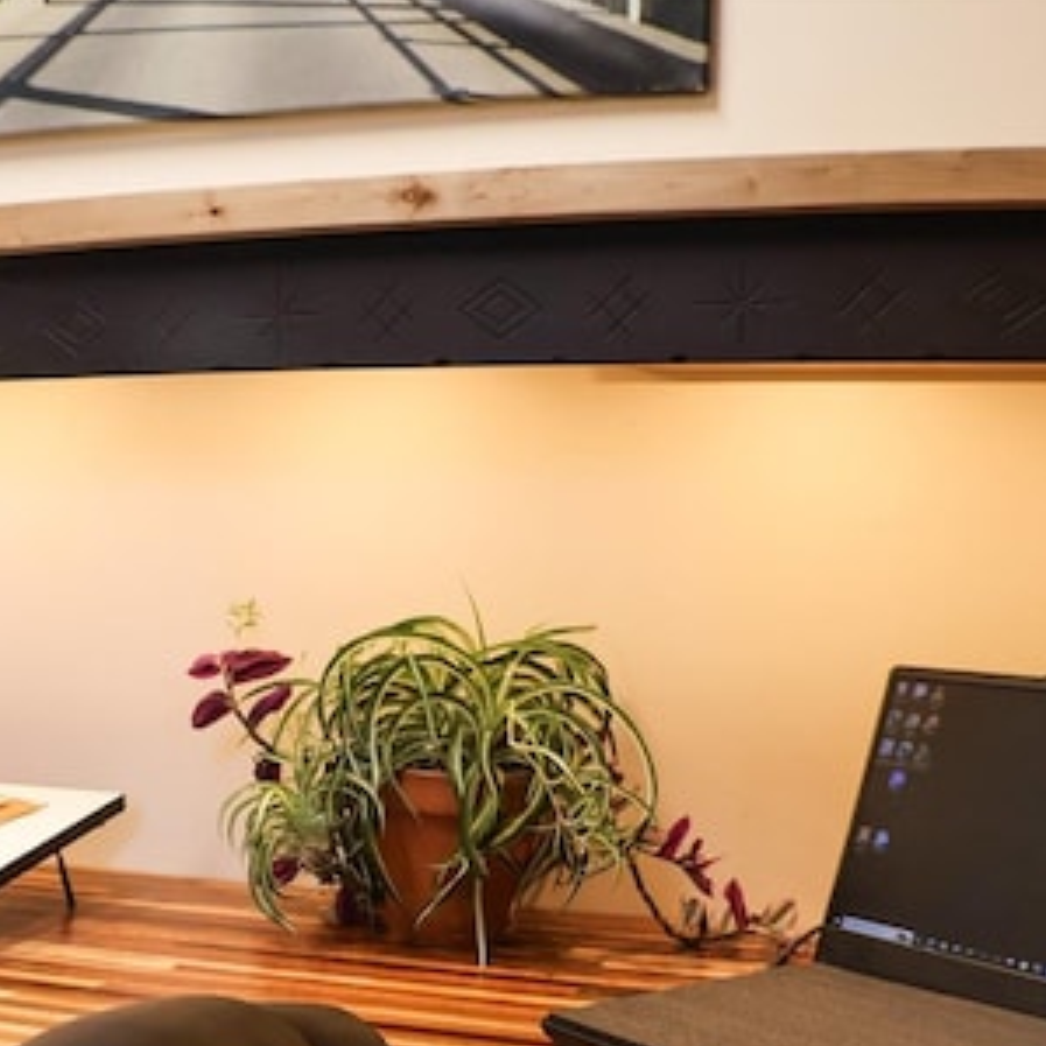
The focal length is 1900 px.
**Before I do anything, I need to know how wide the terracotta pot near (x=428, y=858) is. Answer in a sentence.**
The width across the terracotta pot near (x=428, y=858) works out to 0.5 ft.

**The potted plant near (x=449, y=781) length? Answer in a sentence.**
The estimate for the length of the potted plant near (x=449, y=781) is 1.7 ft.

